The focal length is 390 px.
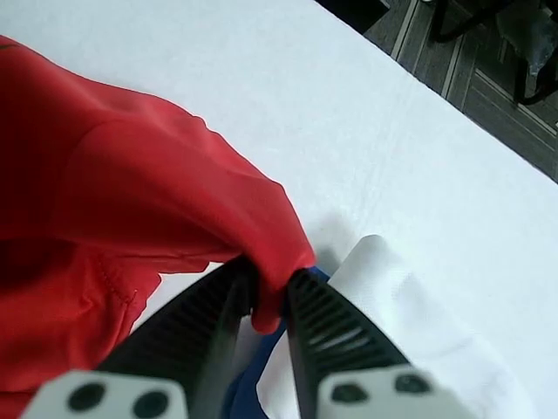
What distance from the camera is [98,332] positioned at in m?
0.183

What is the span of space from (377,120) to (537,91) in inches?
60.78

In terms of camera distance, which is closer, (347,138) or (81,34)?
(81,34)

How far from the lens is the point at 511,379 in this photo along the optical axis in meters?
0.221

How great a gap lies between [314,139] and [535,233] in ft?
0.718

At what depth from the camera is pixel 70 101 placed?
16.1 cm

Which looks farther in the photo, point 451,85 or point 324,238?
point 451,85

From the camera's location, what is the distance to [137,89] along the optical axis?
23.5 cm

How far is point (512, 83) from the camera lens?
1547 mm

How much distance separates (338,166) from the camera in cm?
27.8

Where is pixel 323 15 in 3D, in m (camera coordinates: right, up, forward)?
(0.028, 0.151, 0.306)

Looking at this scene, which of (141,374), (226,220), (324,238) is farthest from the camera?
(324,238)

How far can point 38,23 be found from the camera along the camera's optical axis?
222mm

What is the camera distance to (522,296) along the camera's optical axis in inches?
12.54

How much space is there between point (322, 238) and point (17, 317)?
168 millimetres

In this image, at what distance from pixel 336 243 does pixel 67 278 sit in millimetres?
156

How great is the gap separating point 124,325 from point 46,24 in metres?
0.175

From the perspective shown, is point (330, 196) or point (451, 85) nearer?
point (330, 196)

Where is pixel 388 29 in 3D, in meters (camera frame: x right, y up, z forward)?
(0.348, 0.620, 1.357)

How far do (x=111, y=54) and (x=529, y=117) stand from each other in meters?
1.694

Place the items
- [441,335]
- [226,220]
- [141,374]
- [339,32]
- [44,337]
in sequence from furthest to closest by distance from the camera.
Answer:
[339,32], [441,335], [44,337], [226,220], [141,374]

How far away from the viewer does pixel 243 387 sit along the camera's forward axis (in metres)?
0.202

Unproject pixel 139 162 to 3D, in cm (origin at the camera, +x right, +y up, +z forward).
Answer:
(-5.5, 1.7, 14.5)
